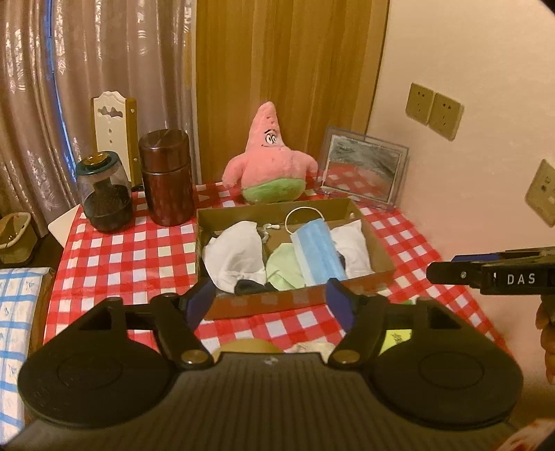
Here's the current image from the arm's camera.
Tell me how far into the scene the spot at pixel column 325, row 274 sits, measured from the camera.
Close to 39.8 cm.
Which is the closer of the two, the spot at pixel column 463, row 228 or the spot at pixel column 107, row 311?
Looks like the spot at pixel column 107, row 311.
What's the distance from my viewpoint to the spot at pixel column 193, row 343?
Its depth is about 6.5 cm.
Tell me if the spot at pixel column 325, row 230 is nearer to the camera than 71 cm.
Yes.
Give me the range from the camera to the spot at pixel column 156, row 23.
The depth is 85.3 cm.
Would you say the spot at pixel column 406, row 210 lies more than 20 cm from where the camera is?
Yes.
